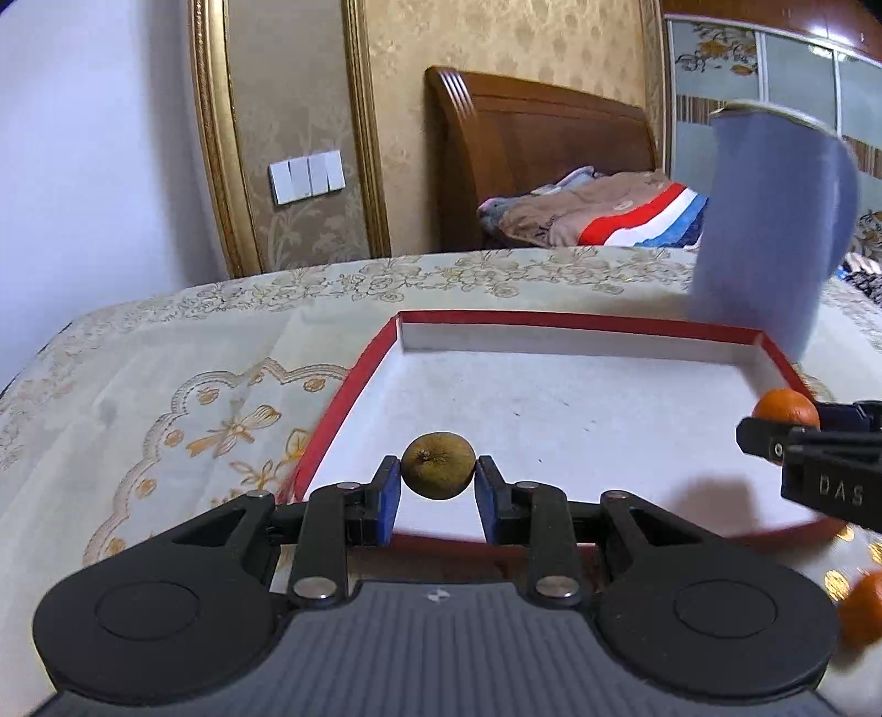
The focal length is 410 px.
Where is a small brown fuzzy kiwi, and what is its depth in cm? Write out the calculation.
Location: (439, 466)
Opposite edges: (438, 432), (438, 499)
Apparent size = 499 − 432 = 67 px
Physical size ≈ 2.6 cm
Depth = focal length × physical size / apparent size = 410 × 2.6 / 67 = 15.9 cm
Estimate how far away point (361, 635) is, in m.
0.049
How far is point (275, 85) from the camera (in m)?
0.660
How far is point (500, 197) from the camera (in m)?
1.127
